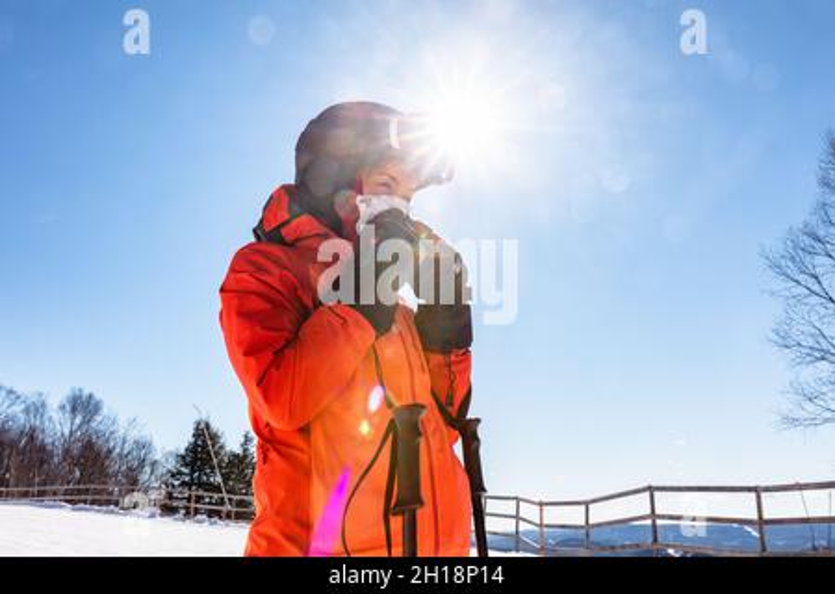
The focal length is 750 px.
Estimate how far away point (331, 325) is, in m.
1.250
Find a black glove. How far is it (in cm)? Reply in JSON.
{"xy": [442, 297], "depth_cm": 150.5}
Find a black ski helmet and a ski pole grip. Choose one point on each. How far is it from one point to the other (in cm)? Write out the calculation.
Black ski helmet: at (355, 151), depth ≈ 155.5 cm
Ski pole grip: at (409, 457), depth ≈ 112.3 cm
Offset in the image plane ≈ 55.5 cm
Depth offset = 155.5 - 112.3 = 43.2 cm
Distance = sqrt(offset in the image plane^2 + depth offset^2) = sqrt(55.5^2 + 43.2^2) = 70.3 cm
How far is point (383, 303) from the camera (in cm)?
128.8
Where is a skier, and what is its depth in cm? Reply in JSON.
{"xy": [344, 351], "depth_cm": 123.6}
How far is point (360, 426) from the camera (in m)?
1.259
